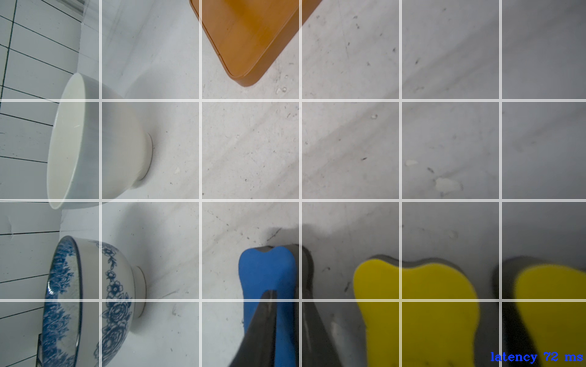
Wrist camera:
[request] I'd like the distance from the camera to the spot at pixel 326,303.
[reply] around 10.7 centimetres
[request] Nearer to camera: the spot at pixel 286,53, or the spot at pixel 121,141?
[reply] the spot at pixel 286,53
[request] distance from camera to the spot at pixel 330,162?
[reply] around 11.3 centimetres
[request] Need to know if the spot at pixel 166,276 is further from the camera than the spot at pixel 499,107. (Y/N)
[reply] Y
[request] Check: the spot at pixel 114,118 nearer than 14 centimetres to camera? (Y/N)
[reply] N
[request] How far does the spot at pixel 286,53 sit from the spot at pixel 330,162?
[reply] around 7.9 centimetres
